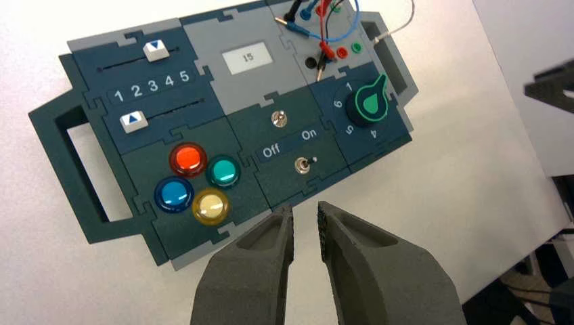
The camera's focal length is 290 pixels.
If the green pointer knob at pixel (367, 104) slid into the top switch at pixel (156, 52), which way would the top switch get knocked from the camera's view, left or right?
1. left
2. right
1.
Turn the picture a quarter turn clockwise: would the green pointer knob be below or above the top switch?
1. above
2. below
2.
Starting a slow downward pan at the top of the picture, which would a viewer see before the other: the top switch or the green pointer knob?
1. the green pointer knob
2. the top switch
2.
